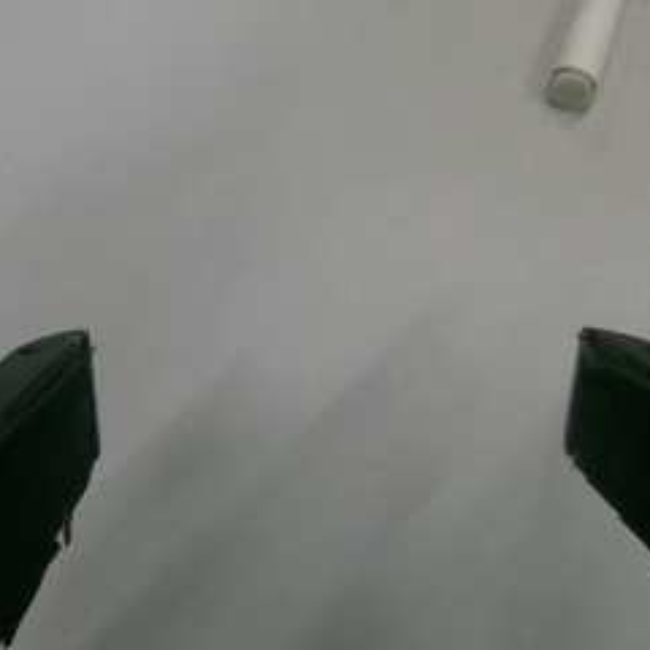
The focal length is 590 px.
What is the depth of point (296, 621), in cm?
11.4
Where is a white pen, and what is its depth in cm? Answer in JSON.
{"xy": [580, 63], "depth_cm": 16.2}
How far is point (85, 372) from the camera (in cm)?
9.0
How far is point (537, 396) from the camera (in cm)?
13.1
